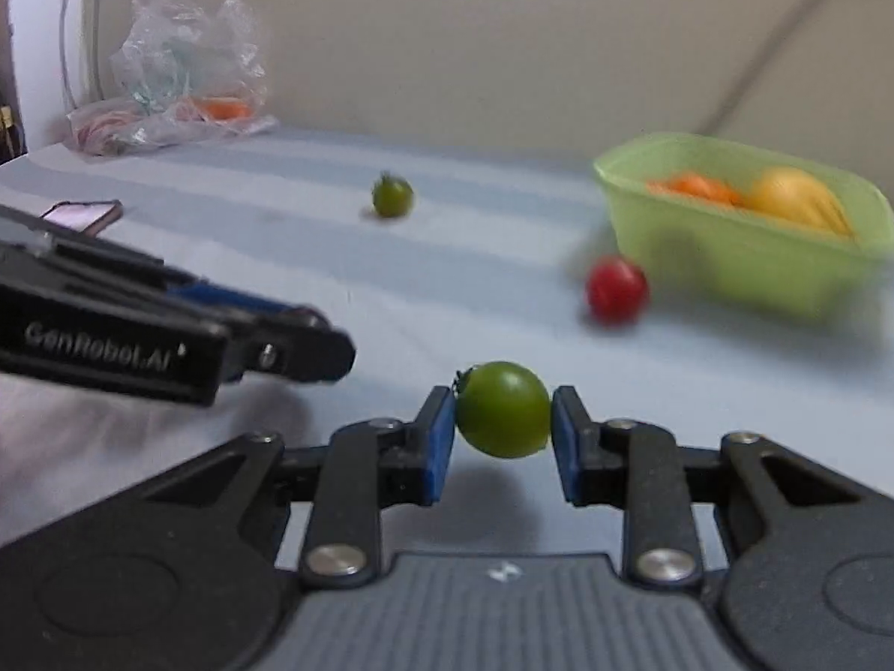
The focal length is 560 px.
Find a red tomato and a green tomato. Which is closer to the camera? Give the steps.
Red tomato: pixel (616, 288), depth ≈ 25.1 cm
Green tomato: pixel (503, 403), depth ≈ 13.4 cm
Depths: 13.4 < 25.1
Closer: green tomato
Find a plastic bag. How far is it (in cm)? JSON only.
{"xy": [190, 74], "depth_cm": 56.5}
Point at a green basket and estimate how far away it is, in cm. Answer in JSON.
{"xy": [736, 254], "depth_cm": 25.8}
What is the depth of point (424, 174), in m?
0.46
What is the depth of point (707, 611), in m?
0.05
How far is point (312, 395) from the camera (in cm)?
20.6
